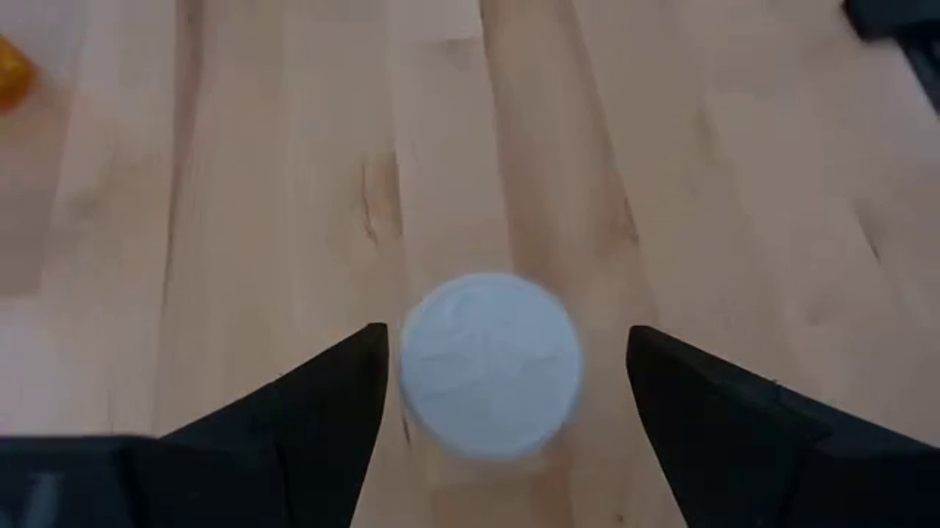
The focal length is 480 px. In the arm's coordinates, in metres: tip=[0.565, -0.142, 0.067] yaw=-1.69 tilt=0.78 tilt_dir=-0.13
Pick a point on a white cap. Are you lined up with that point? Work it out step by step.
White cap: at (491, 349)
Spot straight below the gripper: (517, 350)
Offset right in the image ~ -0.007 m
Offset up in the image ~ -0.003 m
Image right, in the arm's axes = (cos(yaw), sin(yaw)) = (cos(-1.69), sin(-1.69)) = (-0.119, -0.993)
Image up, in the arm's axes = (-sin(yaw), cos(yaw)) = (0.993, -0.119)
Move = offset right * image right + offset up * image up = -0.007 * (-0.119, -0.993) + (-0.003) * (0.993, -0.119) = (-0.002, 0.007) m
Target = tip + move = (0.565, -0.142) + (-0.002, 0.007) = (0.563, -0.135) m
Length of the move = sqrt((-0.002)**2 + 0.007**2) = 0.007 m
Lined up (within 0.02 m)? 0.007 < 0.02, so yes
